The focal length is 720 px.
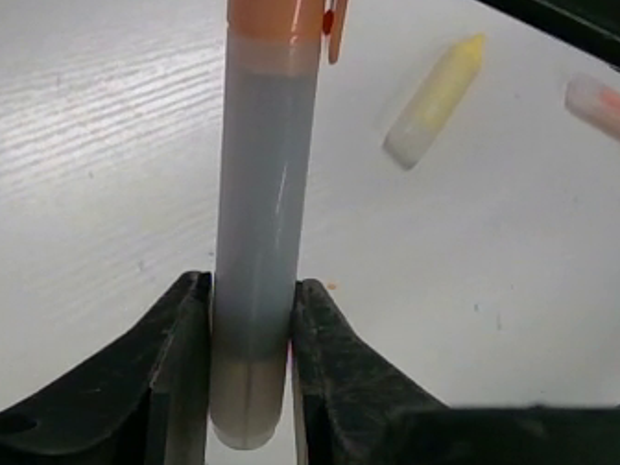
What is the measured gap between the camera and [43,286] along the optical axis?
31.3 cm

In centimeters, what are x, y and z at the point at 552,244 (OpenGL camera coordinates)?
(14.6, -0.7, -44.2)

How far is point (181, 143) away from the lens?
1.161 ft

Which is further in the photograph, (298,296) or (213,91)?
(213,91)

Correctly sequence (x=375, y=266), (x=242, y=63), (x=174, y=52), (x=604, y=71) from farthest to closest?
(x=604, y=71), (x=375, y=266), (x=174, y=52), (x=242, y=63)

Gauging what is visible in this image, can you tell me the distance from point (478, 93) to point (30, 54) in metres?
0.260

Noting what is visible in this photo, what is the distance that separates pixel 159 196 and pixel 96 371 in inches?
10.26

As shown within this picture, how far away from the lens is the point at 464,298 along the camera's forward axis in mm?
407

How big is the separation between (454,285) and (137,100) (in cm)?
19.8

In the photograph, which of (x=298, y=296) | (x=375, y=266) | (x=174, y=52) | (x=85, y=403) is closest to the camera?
(x=85, y=403)

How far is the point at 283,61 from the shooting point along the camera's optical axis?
0.104 metres

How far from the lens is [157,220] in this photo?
34.1 centimetres

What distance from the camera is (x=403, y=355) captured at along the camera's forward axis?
0.383 meters

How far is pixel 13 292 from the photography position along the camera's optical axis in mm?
307

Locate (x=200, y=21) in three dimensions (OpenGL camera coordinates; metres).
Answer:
(-0.058, 0.110, -0.372)

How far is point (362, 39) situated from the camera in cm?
41.4

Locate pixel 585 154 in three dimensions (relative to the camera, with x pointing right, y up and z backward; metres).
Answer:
(0.177, 0.051, -0.470)

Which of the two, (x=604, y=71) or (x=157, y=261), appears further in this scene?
(x=604, y=71)

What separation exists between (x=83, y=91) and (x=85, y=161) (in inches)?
1.37

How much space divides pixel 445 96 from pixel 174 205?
17.4 cm

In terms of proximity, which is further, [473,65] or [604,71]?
[604,71]

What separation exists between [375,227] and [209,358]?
11.78 inches

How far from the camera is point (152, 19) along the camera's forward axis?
36.1cm
